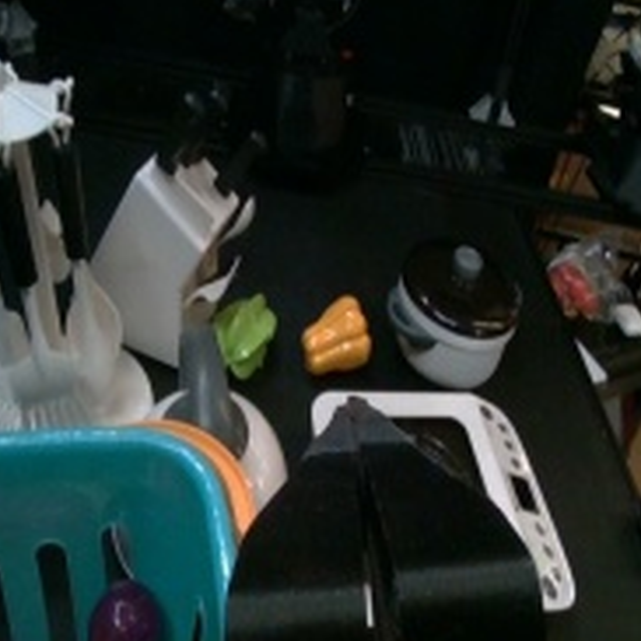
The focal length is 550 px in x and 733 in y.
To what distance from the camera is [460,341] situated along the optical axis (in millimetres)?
480

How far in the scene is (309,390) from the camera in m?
0.497

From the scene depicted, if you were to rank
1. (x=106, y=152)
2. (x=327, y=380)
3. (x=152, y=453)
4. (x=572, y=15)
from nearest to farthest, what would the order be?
(x=152, y=453) < (x=327, y=380) < (x=106, y=152) < (x=572, y=15)

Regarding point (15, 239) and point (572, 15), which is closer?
point (15, 239)

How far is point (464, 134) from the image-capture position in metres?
0.905

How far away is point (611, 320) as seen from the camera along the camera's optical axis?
98.7 cm

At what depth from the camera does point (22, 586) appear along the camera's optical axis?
271mm

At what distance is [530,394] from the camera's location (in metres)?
0.539

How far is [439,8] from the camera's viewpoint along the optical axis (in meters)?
0.869

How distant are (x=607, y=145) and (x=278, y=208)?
22.21 inches

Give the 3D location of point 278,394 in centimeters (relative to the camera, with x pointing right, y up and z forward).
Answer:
(-3.7, -4.9, 48.9)

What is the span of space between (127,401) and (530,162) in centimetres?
73.1

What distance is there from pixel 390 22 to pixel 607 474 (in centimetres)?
62.0

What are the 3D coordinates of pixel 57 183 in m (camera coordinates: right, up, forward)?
(-0.150, 0.058, 0.319)

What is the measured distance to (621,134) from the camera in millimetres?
840

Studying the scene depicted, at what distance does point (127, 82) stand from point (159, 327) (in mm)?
470

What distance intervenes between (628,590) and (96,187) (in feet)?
2.035

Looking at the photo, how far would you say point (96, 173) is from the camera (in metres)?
0.667

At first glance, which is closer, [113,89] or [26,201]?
[26,201]

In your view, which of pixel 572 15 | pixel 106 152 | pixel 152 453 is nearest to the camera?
pixel 152 453

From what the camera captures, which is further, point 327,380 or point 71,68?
point 71,68

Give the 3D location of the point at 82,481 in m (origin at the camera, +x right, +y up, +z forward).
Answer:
(-0.112, -0.057, 0.260)

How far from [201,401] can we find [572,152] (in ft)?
2.728
